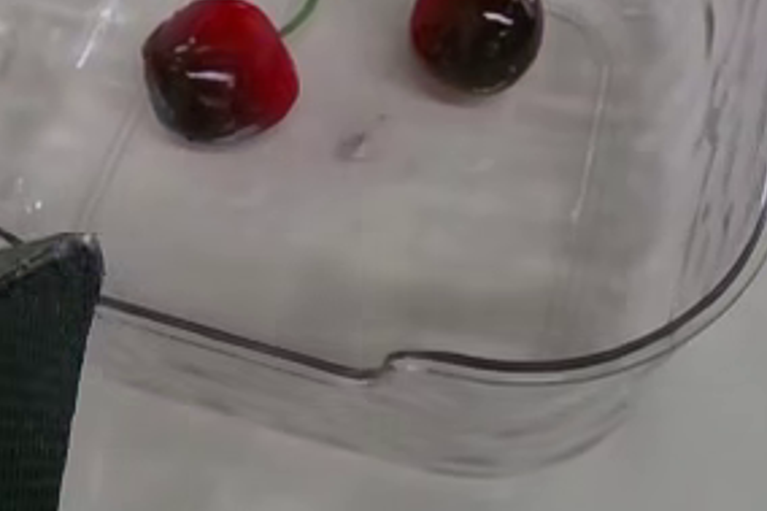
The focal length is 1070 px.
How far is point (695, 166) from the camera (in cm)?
25.0
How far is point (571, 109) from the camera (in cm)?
25.7
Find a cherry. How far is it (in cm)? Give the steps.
Pixel: (220, 68)
Edge pixels: (195, 1), (241, 137)
Span in the image = √((241 − 195)² + (137 − 1)²) = 144 px
True span ≈ 3.2 cm
Distance = focal length × true span ÷ span in the image = 1070 × 3.2 ÷ 144 = 23.8 cm
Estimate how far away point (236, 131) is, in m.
0.245
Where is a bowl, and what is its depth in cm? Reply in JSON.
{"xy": [419, 277], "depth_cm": 23.5}
